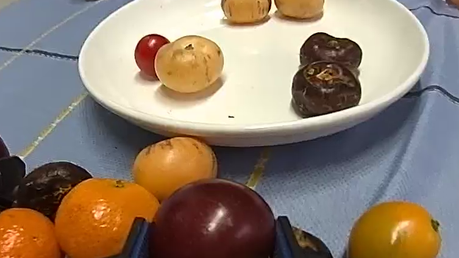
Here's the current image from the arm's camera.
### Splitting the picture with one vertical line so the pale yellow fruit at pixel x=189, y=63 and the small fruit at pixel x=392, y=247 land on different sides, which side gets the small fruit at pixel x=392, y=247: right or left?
right

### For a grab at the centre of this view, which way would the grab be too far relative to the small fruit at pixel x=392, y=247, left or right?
left

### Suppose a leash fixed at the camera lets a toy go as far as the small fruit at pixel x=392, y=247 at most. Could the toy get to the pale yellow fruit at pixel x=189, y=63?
no

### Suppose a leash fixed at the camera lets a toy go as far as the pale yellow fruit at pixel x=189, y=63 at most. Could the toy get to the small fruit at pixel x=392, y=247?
yes

